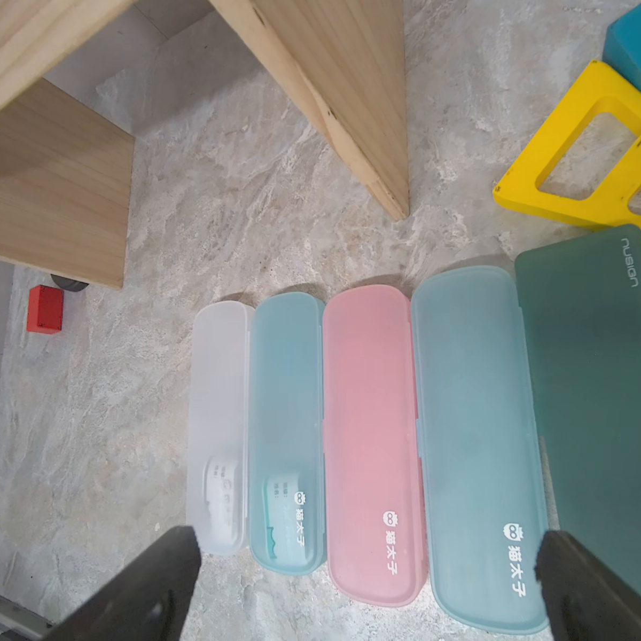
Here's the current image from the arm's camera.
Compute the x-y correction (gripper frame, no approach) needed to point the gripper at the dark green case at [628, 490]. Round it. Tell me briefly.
Move 14 centimeters to the right and 7 centimeters down.
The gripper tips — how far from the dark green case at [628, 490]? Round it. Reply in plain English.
Distance from the fingertips to the dark green case: 18 centimeters.
